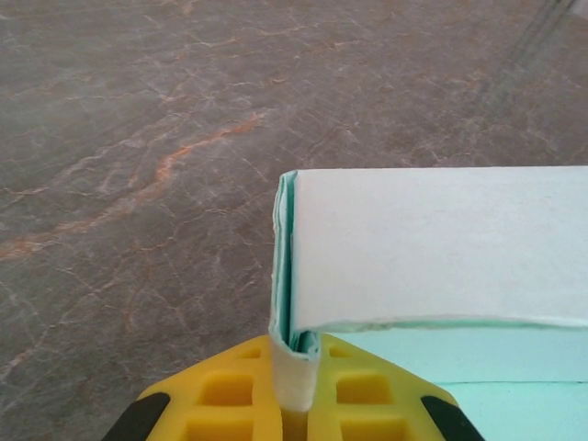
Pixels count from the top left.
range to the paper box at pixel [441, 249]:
6 centimetres.
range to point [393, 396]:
6 centimetres.
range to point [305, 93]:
27 centimetres.
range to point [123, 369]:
13 centimetres.
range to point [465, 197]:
7 centimetres.
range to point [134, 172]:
19 centimetres.
